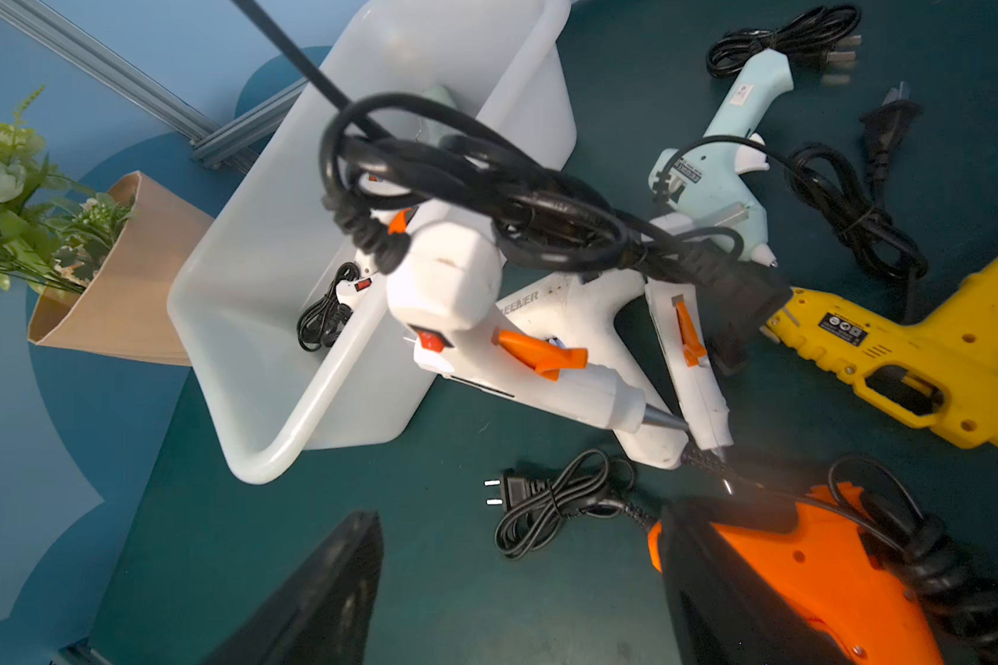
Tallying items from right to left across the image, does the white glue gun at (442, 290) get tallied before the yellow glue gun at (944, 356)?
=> No.
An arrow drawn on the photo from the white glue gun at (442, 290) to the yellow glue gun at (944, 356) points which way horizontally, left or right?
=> Right.
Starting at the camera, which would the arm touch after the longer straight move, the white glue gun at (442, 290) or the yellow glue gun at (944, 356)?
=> The yellow glue gun.
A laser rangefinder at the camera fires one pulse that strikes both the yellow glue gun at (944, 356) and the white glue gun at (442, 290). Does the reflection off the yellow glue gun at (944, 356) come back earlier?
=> No.
